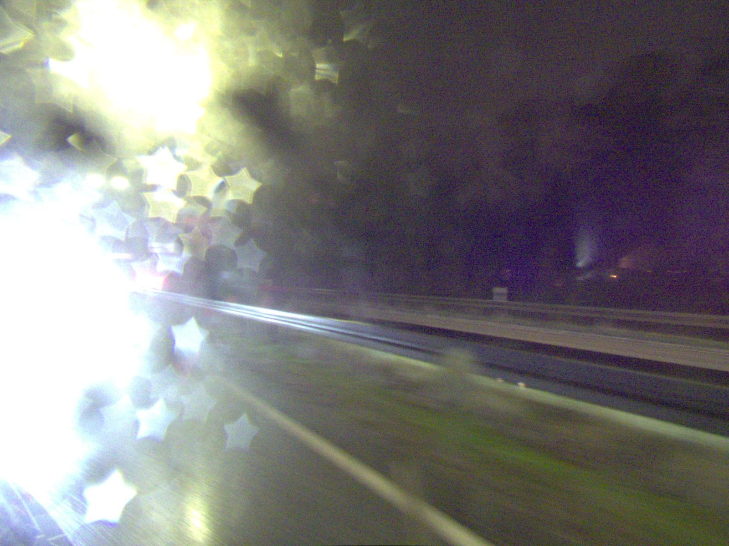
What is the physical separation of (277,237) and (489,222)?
87.1ft

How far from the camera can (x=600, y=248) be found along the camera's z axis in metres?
27.7

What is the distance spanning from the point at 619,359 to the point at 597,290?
9593 mm

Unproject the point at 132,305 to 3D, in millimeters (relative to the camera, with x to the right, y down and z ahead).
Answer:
(-10718, 1474, 21433)

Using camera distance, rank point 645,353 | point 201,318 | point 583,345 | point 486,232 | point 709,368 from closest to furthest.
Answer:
1. point 709,368
2. point 645,353
3. point 583,345
4. point 201,318
5. point 486,232

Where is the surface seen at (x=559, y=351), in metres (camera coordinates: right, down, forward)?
(4.14, 1.61, 9.51)

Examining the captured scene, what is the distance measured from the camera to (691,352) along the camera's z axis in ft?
32.5

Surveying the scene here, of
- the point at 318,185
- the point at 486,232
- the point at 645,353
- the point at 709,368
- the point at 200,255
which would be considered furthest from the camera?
the point at 200,255

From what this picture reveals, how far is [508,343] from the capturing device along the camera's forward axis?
10796 millimetres

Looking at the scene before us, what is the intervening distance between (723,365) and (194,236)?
77.6 m

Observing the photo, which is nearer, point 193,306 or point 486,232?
point 193,306

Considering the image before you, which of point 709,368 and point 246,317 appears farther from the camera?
point 246,317

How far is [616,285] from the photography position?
20.1m

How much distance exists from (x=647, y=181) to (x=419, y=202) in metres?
13.8

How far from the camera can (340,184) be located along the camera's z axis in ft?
149

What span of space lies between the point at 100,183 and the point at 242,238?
51.9ft

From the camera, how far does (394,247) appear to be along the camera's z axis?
95.2ft

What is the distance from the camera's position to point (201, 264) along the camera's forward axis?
8029 centimetres

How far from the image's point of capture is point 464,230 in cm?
2860

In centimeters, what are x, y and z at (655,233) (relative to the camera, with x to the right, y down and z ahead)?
(1768, -232, 2700)

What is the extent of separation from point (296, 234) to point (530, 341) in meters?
62.6

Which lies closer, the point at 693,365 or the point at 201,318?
the point at 693,365

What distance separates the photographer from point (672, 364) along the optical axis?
8.15m
